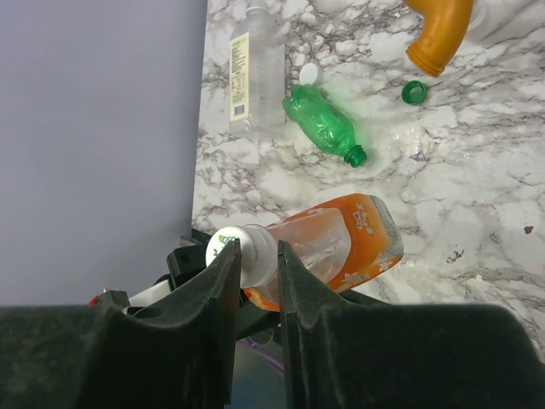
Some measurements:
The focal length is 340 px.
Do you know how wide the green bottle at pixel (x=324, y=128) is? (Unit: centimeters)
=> 5.7cm
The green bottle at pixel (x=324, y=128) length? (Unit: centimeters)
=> 15.8cm
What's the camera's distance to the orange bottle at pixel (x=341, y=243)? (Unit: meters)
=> 0.194m
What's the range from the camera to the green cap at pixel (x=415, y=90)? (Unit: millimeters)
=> 430mm
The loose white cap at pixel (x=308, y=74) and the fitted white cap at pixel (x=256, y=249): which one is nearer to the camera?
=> the fitted white cap
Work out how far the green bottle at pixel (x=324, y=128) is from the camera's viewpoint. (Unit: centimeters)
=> 47.8cm
